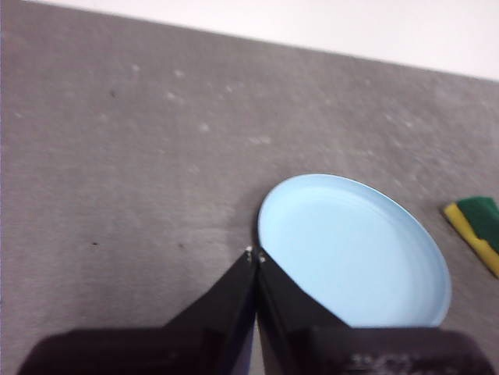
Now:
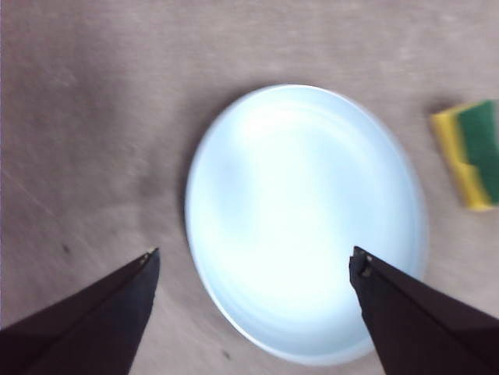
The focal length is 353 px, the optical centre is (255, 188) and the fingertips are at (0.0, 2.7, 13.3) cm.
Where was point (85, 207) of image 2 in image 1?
[194, 226]
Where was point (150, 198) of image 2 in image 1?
[234, 228]
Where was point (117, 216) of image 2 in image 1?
[213, 233]
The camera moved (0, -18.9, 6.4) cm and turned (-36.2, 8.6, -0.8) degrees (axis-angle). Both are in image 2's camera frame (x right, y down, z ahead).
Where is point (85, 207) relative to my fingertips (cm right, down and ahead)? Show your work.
Same point in image 1: (194, 226)
Lens distortion: small
Without the rotation = (194, 226) rotated by (36.2, -8.6, 0.8) degrees = (123, -22)
Parallax in y = -22 - 207 = -229 px
Pixels from centre = -22 - 188 = -210 px
Depth = (focal length · move down - pixels from centre · move ahead) / parallax = (353 · (-18.9) - (-210) · 6.4) / (-229) = (-6671.7 - (-1344)) / (-229) = -5327.7 / (-229) = 23.3 cm
Right of the camera = (x - centre x) · depth / focal length = (85 - 255) · 23.3 / 353 = -11.2 cm
Down from the camera = (y - centre y) · depth / focal length = (207 - 188) · 23.3 / 353 = 1.3 cm
Offset = (right, down, depth) - fingertips = (-11.2, 1.3, 23.3) - (0.0, 2.7, 13.3) = (-11.2, -1.4, 10.0) cm
Would closing now pinch that exact spot? no
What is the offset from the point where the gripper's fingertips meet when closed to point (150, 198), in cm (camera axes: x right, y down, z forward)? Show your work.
Same point in image 1: (234, 228)
Lens distortion: small
Without the rotation = (234, 228) rotated by (36.2, -8.6, 0.8) degrees = (172, -17)
Parallax in y = -17 - 198 = -215 px
Pixels from centre = -17 - 188 = -205 px
Depth = (focal length · move down - pixels from centre · move ahead) / parallax = (353 · (-18.9) - (-205) · 6.4) / (-215) = (-6671.7 - (-1312)) / (-215) = -5359.7 / (-215) = 24.9 cm
Right of the camera = (x - centre x) · depth / focal length = (150 - 255) · 24.9 / 353 = -7.4 cm
Down from the camera = (y - centre y) · depth / focal length = (198 - 188) · 24.9 / 353 = 0.7 cm
Offset = (right, down, depth) - fingertips = (-7.4, 0.7, 24.9) - (0.0, 2.7, 13.3) = (-7.4, -2.0, 11.6) cm
Would closing now pinch that exact spot? no
